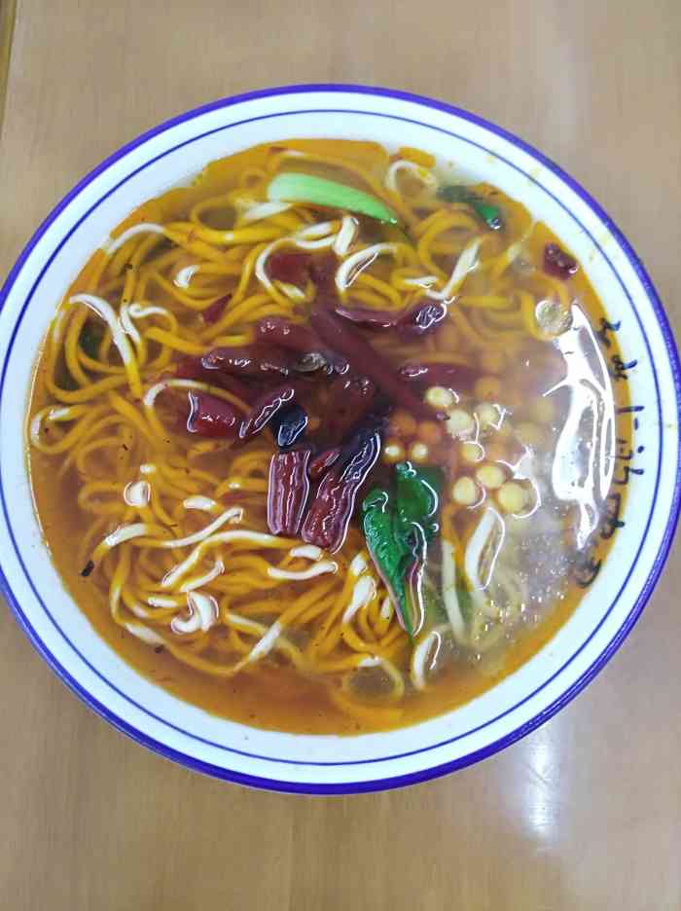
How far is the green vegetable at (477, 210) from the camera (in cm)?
24.7
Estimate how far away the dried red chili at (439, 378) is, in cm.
24.0
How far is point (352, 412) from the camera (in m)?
0.23
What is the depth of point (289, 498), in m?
0.23
